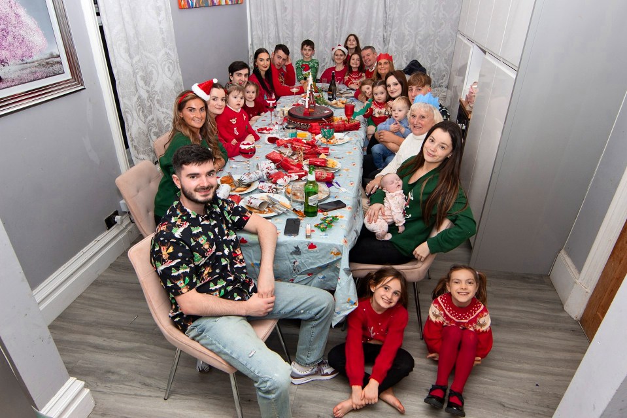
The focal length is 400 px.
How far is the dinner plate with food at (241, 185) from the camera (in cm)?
212.5
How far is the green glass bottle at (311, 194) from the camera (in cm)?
185.8
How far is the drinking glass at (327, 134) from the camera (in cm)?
273.8
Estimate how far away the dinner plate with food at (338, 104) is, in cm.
353.7
